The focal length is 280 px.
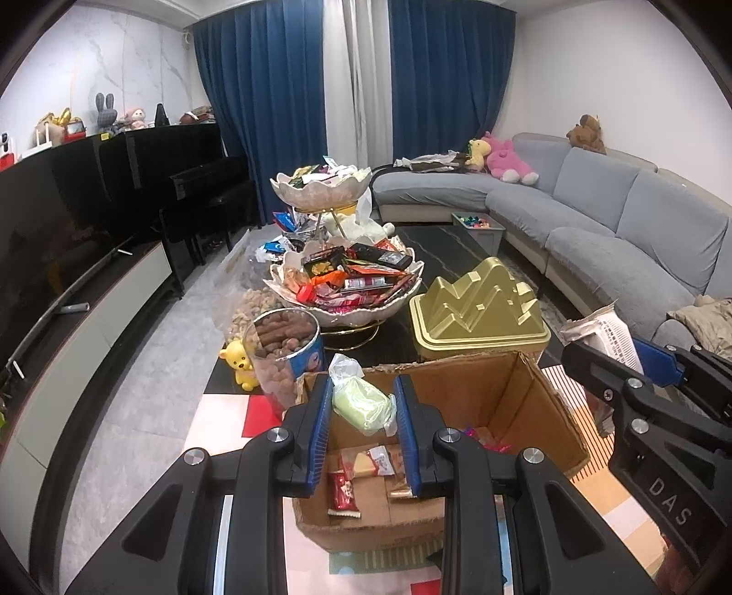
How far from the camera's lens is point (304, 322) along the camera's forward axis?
35.3 cm

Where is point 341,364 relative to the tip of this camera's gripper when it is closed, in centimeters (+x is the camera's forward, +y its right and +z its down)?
(0.7, -1.0, -0.8)

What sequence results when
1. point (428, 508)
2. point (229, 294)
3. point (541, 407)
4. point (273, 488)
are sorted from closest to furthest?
point (273, 488) → point (541, 407) → point (428, 508) → point (229, 294)

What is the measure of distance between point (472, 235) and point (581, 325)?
1600 mm

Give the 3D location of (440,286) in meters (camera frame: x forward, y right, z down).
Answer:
(0.350, 0.099, -0.032)

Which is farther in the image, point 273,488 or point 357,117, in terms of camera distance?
point 357,117

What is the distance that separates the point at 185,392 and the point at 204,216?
1.276 metres

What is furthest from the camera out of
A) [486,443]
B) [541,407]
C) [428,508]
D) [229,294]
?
[229,294]

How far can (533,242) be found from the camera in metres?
1.216

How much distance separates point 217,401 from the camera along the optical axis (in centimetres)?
40.1

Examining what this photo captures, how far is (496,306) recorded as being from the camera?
0.333 metres

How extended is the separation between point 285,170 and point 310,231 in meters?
1.777

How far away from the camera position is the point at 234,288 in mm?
457

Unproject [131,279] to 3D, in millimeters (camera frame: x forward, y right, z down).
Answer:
(1001, -1106, -149)

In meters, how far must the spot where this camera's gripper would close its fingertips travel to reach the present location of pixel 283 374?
0.202

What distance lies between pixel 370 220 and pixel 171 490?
2.510ft

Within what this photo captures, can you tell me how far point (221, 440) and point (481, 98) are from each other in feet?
9.502

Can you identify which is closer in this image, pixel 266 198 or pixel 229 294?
pixel 229 294

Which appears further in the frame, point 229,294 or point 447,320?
point 229,294

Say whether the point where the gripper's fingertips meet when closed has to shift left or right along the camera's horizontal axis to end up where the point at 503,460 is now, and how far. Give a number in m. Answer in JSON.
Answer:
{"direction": "right", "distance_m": 0.041}

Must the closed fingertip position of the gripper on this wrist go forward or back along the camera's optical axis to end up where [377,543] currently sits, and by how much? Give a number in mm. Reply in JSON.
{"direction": "forward", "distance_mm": 47}

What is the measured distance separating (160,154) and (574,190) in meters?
2.731

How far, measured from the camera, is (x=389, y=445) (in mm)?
325

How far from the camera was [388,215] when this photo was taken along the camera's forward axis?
1.792 metres

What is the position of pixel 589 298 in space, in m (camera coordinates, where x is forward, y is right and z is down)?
(0.840, 0.891, -0.050)

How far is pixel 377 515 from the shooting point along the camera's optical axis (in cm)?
25.1

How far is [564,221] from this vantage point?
1.041 m
